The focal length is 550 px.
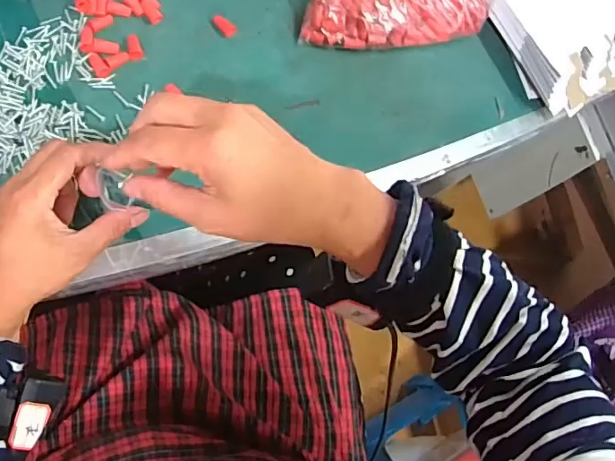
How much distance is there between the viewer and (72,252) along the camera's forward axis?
1.059 feet

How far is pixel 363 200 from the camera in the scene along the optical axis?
0.31m

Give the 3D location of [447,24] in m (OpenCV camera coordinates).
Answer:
(0.158, -0.199, 0.539)

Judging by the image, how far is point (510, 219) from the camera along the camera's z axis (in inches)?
59.52

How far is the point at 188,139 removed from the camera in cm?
27.0

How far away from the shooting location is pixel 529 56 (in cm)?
57.3

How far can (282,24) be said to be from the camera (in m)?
0.50

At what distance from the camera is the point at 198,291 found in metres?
0.69

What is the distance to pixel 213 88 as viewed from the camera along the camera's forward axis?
452mm

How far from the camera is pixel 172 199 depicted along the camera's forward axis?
299 millimetres
